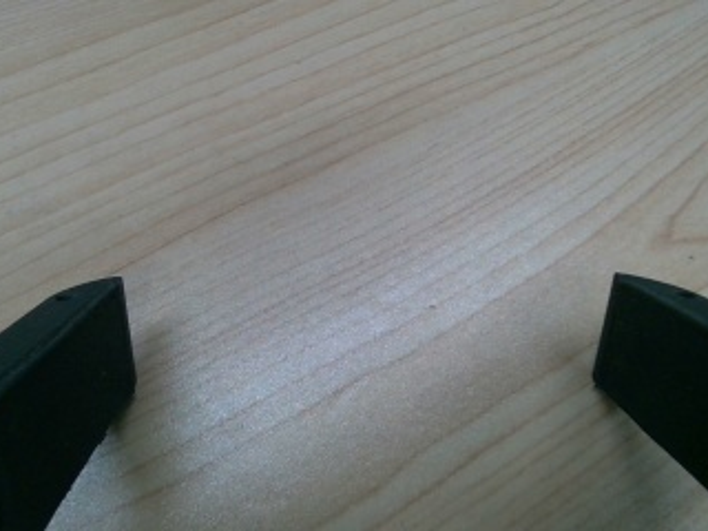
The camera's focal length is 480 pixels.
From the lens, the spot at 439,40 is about 16.8 cm away.
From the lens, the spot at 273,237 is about 12.9 cm away.
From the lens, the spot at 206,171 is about 13.6 cm away.
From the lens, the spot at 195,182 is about 13.4 cm away.
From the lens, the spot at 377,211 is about 13.5 cm away.
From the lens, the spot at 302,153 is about 14.1 cm away.
